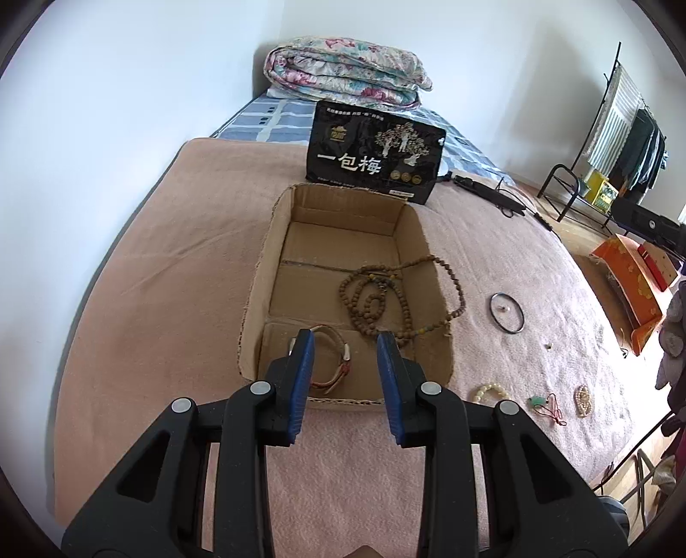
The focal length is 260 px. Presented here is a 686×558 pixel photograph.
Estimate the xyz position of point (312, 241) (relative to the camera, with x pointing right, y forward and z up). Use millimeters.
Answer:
(-42, 351, 40)

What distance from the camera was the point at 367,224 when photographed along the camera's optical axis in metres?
0.375

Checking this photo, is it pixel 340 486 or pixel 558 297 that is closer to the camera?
pixel 340 486

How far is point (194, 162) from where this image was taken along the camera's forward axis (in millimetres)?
445

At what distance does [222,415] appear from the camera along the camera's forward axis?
6.4 cm

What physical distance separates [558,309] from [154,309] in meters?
0.620

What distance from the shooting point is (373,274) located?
0.331 metres

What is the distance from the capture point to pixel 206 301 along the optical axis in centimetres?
26.5

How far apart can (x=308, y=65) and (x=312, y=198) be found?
2.998 feet

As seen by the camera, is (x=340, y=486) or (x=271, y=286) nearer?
(x=340, y=486)

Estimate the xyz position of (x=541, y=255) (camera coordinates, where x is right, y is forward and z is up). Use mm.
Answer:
(440, 470, 36)

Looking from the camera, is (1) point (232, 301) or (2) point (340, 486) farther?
(1) point (232, 301)

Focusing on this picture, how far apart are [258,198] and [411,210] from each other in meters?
0.241

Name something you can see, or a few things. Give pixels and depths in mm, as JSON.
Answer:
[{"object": "black pouch", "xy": [373, 157], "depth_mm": 434}, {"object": "watch", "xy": [332, 363], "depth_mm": 243}, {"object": "pink blanket", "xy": [150, 301], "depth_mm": 247}, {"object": "cardboard box", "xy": [257, 301], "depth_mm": 233}]

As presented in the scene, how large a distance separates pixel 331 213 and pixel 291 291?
13.2 cm

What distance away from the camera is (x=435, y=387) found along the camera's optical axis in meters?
0.076

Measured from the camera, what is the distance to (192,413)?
0.199 ft

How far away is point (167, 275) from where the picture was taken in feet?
0.900
